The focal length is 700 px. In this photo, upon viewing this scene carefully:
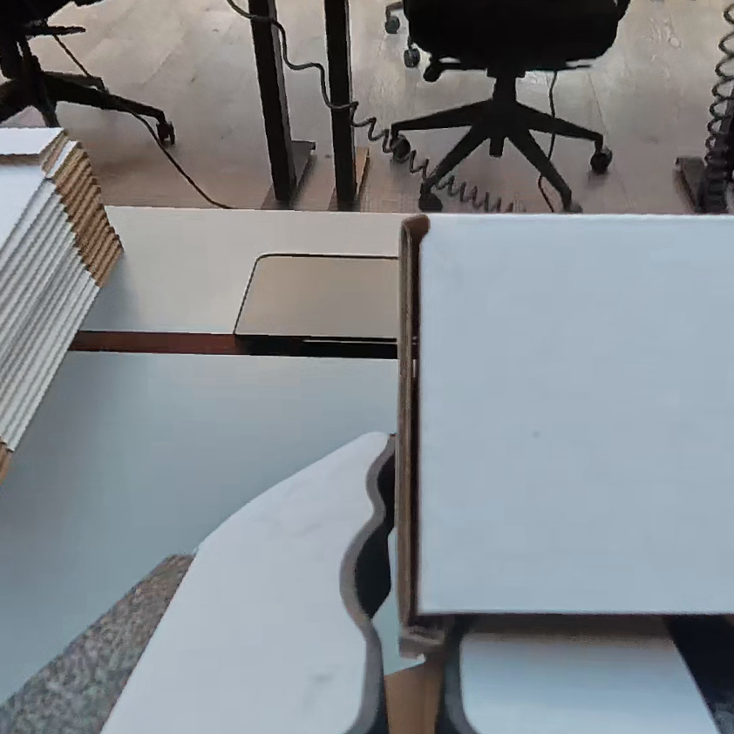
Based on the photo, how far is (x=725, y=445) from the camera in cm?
7.4

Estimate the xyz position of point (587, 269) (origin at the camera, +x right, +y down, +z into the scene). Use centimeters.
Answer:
(2.7, -1.1, 8.7)

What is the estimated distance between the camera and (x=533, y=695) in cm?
6.8

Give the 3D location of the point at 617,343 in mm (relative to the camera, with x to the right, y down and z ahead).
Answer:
(30, -2, 82)

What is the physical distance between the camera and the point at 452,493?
77 mm

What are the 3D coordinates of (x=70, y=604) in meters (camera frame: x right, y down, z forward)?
(-0.127, 0.105, 0.301)

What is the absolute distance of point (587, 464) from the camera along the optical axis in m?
0.076

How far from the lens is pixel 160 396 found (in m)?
0.406

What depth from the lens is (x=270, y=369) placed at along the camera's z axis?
42.4cm

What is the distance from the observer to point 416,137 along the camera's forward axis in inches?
98.06

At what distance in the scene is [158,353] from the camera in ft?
1.463

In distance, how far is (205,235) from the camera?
1.790ft
